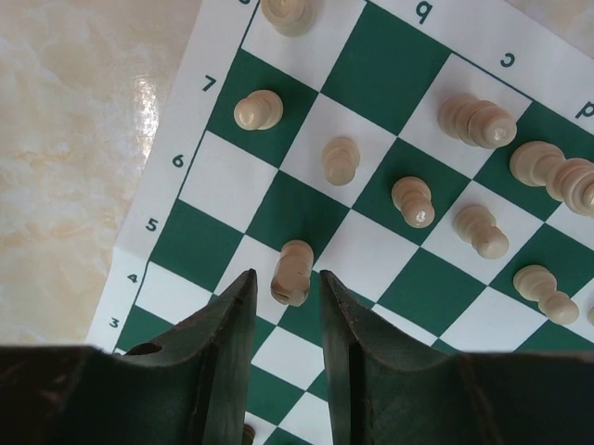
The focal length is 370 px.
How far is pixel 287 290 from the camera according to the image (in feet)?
0.47

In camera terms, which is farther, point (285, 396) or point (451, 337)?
point (285, 396)

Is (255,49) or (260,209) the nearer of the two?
(255,49)

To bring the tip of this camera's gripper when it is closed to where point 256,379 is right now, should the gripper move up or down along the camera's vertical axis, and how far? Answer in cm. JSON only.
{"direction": "down", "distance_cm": 7.1}

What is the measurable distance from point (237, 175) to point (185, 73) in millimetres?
48

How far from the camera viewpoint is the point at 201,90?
15.4cm

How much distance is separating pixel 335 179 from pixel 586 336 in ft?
0.50

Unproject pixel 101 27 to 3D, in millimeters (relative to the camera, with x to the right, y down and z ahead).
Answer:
(-81, -83, 150)

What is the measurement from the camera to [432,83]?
0.464 feet

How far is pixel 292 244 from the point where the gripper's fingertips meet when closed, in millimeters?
25

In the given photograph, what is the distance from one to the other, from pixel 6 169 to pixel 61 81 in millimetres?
59

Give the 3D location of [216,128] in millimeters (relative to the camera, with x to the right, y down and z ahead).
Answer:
(-35, -43, 159)

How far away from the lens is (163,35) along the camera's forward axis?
0.15 meters

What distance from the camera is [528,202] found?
15.4cm

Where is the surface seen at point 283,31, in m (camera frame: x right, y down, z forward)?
(-0.005, -0.074, 0.139)

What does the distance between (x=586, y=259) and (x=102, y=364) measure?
0.19 metres

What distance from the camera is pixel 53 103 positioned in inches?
6.50

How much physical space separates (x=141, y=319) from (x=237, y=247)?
0.257ft

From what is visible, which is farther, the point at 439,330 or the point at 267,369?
the point at 267,369

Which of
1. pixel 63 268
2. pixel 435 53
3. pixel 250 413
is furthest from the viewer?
pixel 250 413

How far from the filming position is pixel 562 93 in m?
0.14

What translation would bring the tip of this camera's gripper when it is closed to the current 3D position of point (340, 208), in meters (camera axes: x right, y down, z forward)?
(0.023, -0.028, 0.017)

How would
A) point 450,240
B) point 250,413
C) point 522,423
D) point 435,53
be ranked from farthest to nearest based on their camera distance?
point 250,413
point 450,240
point 435,53
point 522,423

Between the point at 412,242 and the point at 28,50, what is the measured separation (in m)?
0.19

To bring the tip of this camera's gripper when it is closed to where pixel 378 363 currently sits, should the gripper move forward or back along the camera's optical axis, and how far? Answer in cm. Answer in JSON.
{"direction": "back", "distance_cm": 9.3}

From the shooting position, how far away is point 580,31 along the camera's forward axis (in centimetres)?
12.9

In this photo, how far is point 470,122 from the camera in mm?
119
